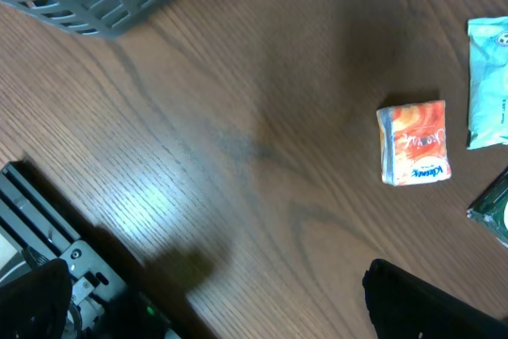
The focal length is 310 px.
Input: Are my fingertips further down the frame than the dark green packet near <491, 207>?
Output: yes
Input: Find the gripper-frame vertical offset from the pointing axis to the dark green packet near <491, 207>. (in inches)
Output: 3.4 in down
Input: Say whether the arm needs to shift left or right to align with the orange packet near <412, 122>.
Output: right
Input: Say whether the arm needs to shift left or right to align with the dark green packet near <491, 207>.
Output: right
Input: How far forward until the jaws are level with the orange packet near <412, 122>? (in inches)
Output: 7.5 in
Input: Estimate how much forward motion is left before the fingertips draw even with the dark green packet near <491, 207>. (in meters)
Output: 0.172 m
